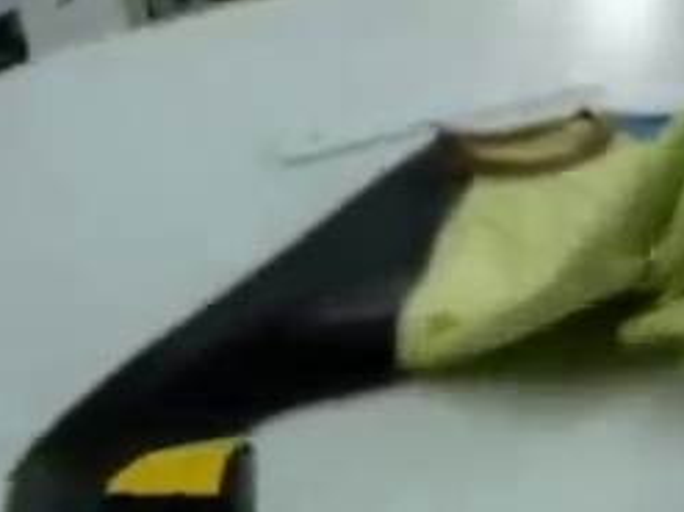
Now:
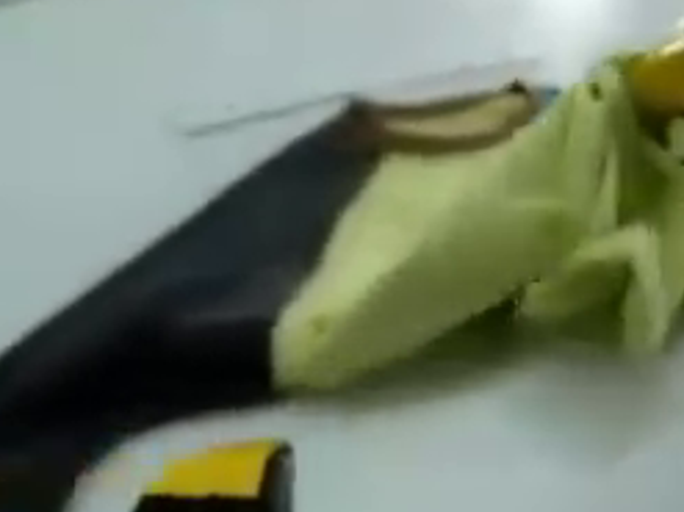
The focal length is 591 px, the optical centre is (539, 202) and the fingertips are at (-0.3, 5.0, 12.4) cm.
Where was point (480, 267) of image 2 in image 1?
[575, 267]
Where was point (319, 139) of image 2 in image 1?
[413, 165]
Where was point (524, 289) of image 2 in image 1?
[612, 288]
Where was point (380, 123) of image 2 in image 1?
[468, 149]
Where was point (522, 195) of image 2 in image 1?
[632, 202]
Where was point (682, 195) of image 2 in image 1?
out of view
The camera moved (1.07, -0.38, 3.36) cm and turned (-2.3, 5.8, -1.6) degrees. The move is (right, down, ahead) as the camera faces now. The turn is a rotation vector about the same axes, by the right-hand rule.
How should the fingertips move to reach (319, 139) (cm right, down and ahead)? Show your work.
Same point in image 1: (413, 165)
Lens distortion: too large to triangulate
Estimated depth ≈ 32.0 cm
Right of the camera ≈ -12.6 cm
Down from the camera ≈ -3.6 cm
From the fingertips = (right, down, depth) − fingertips = (-12.6, -3.6, 32.0) − (-0.3, 5.0, 12.4) = (-12.3, -8.6, 19.6) cm
Between the fingers? no
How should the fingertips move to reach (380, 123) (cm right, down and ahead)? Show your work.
Same point in image 1: (468, 149)
Lens distortion: too large to triangulate
Estimated depth ≈ 33.4 cm
Right of the camera ≈ -9.3 cm
Down from the camera ≈ -4.6 cm
From the fingertips = (right, down, depth) − fingertips = (-9.3, -4.6, 33.4) − (-0.3, 5.0, 12.4) = (-9.0, -9.6, 21.0) cm
Between the fingers? no
